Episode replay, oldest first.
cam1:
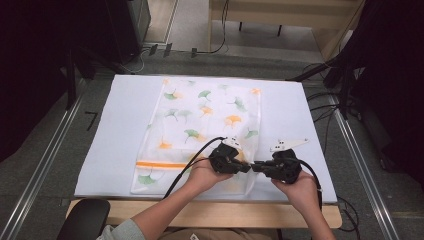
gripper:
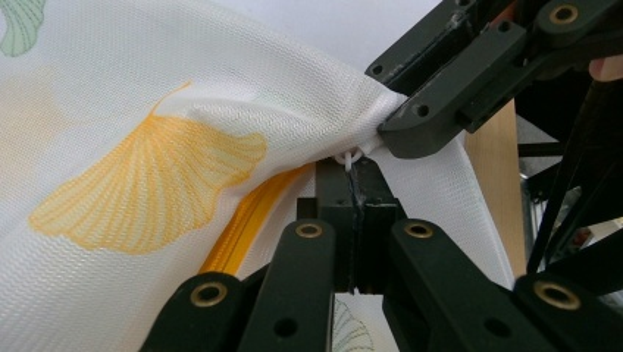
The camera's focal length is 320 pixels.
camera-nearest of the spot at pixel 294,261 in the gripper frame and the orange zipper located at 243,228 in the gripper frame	spot at pixel 294,261 in the gripper frame
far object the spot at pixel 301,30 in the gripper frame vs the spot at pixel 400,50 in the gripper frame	spot at pixel 301,30 in the gripper frame
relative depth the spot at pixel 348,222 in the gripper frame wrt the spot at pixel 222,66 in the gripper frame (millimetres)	-50
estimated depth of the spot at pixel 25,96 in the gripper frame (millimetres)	125
